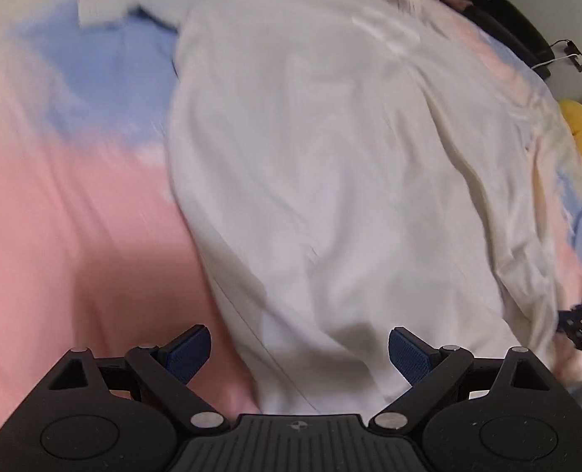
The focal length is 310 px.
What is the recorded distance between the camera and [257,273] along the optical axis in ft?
0.583

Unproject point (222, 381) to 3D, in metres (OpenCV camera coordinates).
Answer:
(-0.039, 0.081, 0.159)

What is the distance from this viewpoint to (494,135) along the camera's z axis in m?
0.355

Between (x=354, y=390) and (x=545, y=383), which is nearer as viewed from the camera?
(x=545, y=383)

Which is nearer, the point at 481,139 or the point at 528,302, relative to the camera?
the point at 528,302

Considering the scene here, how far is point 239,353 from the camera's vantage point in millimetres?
163

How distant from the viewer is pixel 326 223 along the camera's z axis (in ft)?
0.669

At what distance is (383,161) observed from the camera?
0.249 metres

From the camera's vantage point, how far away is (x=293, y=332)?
17.3 centimetres

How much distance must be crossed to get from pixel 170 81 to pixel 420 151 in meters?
0.232

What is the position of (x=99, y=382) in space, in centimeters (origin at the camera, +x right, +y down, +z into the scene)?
(-5.2, 3.8, 6.6)

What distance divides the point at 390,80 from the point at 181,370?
0.331m

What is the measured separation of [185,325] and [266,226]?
7.5 centimetres

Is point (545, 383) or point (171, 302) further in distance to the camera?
point (171, 302)

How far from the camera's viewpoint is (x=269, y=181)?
0.659ft

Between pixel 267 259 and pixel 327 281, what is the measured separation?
39mm

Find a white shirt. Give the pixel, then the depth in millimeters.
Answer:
(323, 163), 220 millimeters

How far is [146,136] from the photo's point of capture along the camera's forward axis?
0.179 m
